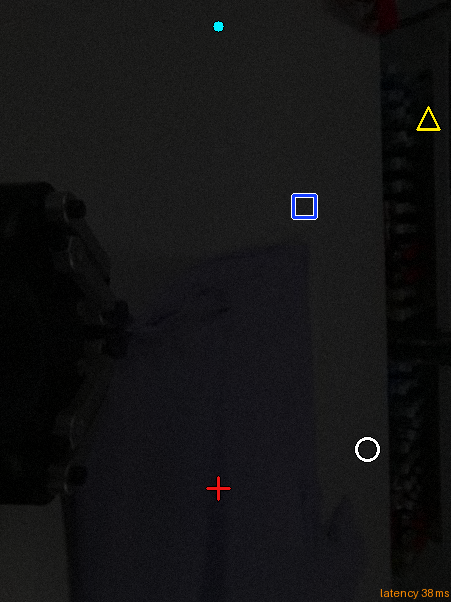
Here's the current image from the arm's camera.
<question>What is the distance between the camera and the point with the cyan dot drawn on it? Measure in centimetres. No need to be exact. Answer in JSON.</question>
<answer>{"estimate_cm": 33}</answer>
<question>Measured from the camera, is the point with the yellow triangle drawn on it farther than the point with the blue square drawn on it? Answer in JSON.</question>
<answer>{"estimate": true}</answer>
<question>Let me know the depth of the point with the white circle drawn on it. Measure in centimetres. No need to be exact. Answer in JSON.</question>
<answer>{"estimate_cm": 59}</answer>
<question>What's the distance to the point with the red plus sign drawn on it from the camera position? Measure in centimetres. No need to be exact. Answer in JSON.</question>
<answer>{"estimate_cm": 33}</answer>
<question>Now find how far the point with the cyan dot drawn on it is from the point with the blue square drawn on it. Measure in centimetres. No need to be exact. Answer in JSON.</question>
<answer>{"estimate_cm": 19}</answer>
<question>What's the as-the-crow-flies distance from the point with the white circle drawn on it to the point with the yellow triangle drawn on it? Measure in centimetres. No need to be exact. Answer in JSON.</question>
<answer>{"estimate_cm": 134}</answer>
